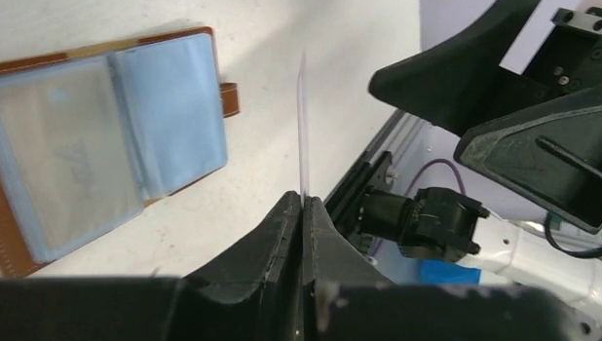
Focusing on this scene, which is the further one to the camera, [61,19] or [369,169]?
[369,169]

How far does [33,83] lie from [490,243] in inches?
17.77

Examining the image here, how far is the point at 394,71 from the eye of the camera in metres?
0.224

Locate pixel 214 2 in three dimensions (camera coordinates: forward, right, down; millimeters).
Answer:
(291, -60, -117)

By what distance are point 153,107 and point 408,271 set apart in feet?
1.898

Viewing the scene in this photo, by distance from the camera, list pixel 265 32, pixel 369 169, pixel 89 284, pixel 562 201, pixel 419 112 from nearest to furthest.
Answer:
pixel 89 284, pixel 562 201, pixel 419 112, pixel 265 32, pixel 369 169

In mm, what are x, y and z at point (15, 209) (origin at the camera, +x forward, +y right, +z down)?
(204, -136, 19)

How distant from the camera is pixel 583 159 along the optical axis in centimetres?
17.6

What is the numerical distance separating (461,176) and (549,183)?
658 mm

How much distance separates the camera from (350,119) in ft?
1.648

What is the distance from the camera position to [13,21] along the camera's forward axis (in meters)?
0.194

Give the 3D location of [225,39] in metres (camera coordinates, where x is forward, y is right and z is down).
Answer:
(0.306, -0.055, -0.096)

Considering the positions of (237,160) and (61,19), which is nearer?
(61,19)

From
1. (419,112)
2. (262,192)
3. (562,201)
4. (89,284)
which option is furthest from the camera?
(262,192)

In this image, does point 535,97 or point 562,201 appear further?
point 535,97

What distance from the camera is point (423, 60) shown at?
0.226m

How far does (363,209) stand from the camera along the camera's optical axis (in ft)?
1.791

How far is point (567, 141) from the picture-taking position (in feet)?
0.559

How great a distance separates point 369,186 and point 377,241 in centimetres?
9.8

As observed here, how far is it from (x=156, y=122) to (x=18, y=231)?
0.298 ft

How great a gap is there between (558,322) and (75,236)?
0.803 ft

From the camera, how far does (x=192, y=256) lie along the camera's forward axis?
0.326 metres

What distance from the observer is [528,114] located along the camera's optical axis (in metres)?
0.161
